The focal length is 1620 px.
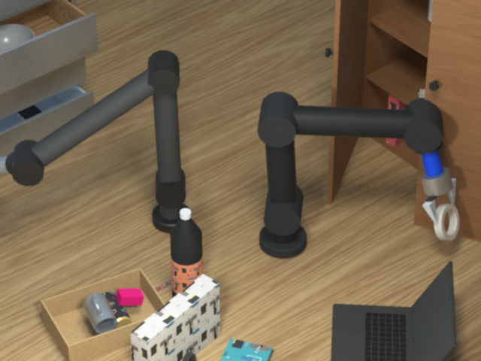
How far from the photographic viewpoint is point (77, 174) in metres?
5.004

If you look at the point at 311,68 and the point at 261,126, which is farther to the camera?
the point at 311,68

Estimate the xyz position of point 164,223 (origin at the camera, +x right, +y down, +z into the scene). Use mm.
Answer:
(-225, 127, 4770)

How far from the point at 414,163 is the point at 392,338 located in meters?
0.786

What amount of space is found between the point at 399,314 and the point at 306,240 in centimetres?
38.6

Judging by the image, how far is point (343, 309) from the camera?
4.518 metres

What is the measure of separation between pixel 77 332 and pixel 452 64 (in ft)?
4.146

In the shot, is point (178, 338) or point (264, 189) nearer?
point (178, 338)

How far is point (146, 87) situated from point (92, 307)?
0.618 meters

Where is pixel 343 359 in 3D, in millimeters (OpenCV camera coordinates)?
(276, 483, 4366)

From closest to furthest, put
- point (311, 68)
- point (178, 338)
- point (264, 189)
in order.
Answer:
point (178, 338), point (264, 189), point (311, 68)

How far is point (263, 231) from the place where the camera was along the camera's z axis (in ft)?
15.560

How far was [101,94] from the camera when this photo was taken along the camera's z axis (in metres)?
5.332

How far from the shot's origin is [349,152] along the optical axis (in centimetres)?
503.5

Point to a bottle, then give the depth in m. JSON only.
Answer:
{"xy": [186, 252], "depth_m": 4.416}

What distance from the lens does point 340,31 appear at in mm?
4509

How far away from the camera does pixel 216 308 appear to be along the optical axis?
14.372ft

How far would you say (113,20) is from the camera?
223.36 inches
